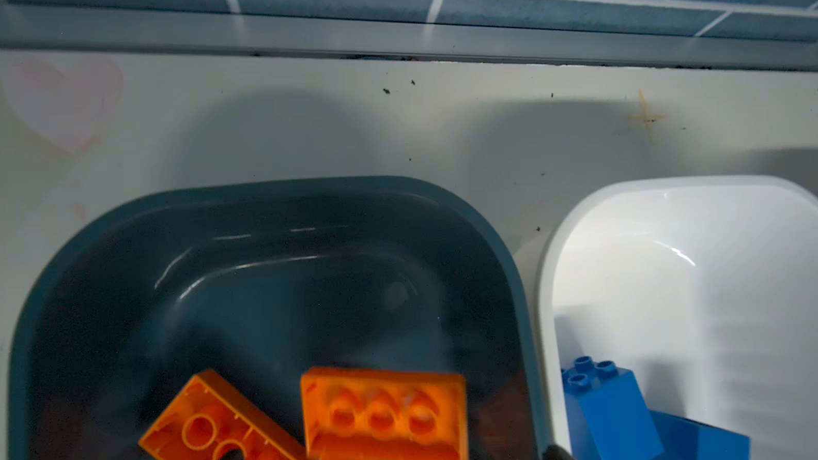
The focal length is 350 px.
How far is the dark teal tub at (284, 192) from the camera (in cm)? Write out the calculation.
True span ≈ 16.5 cm
Opposite edges: (9, 359), (535, 359)
Apparent span = 535 - 9 = 526 px
Distance from the camera = focal length * true span / apparent span = 350 * 16.5 / 526 = 11.0 cm
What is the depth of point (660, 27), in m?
0.27
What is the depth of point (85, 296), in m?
0.12
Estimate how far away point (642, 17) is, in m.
0.25
